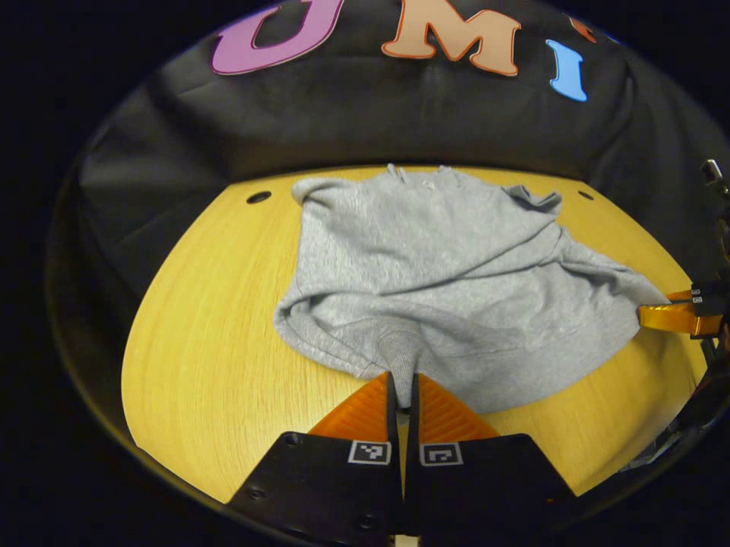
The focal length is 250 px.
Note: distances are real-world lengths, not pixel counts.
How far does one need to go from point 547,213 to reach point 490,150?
11.33 inches

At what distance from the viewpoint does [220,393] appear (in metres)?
0.17

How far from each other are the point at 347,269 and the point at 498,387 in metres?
0.18

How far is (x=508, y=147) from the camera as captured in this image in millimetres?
435

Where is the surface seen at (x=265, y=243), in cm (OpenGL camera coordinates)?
(-13.8, 4.7, -31.5)

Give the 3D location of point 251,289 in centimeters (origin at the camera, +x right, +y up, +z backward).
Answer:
(-13.0, -2.0, -25.4)

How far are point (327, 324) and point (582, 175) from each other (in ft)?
2.78

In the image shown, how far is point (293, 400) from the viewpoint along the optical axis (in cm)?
16.4

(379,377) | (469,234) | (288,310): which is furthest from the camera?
(469,234)

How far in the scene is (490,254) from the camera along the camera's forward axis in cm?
22.9

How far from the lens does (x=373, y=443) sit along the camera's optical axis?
0.07 metres

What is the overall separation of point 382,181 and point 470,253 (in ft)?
0.75

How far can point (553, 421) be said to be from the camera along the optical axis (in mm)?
116

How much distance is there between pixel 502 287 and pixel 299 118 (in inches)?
19.77

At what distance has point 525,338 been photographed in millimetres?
170

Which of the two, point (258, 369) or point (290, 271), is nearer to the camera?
point (258, 369)

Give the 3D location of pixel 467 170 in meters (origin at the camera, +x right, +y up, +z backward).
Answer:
(0.224, 0.274, -0.479)

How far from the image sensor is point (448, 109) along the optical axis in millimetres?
381

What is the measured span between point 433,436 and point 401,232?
8.34 inches

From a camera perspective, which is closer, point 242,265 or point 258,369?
point 258,369

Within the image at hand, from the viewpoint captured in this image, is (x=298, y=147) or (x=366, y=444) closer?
(x=366, y=444)

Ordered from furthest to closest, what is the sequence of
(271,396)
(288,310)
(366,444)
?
(288,310)
(271,396)
(366,444)

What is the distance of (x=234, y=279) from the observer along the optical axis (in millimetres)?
267
